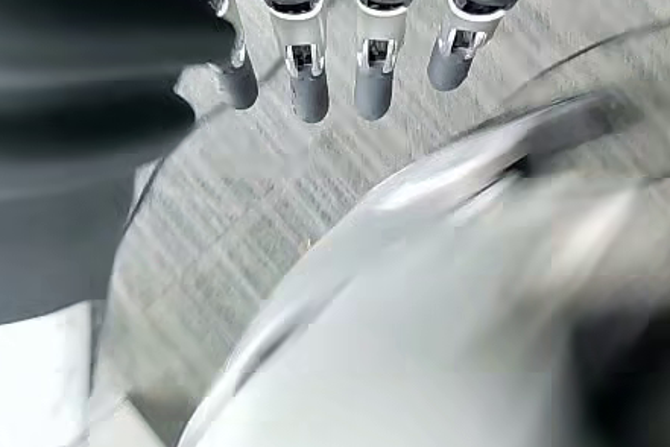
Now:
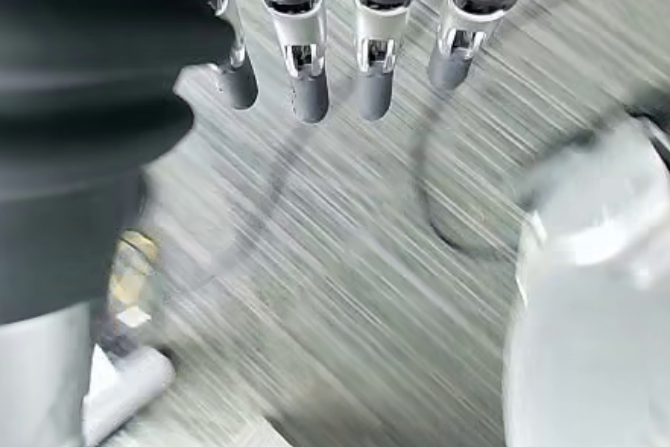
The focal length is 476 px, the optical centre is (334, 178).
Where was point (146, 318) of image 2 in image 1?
hidden
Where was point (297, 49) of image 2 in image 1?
on the gripper
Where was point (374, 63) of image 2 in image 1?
on the gripper
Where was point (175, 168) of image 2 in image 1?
hidden
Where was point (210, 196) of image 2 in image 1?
hidden
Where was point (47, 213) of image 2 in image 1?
on the gripper
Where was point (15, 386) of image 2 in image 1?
on the gripper
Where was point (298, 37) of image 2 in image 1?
on the gripper
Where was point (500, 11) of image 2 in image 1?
on the gripper
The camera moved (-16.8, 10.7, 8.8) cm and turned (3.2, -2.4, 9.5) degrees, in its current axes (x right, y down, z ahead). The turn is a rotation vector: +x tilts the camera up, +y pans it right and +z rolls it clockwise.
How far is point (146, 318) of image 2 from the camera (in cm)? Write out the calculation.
In image 1: hidden, so can't triangulate
Depth: about 83.1 cm
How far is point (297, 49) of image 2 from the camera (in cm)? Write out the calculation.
In image 1: it moves with the camera, so can't triangulate
Depth: about 14.9 cm
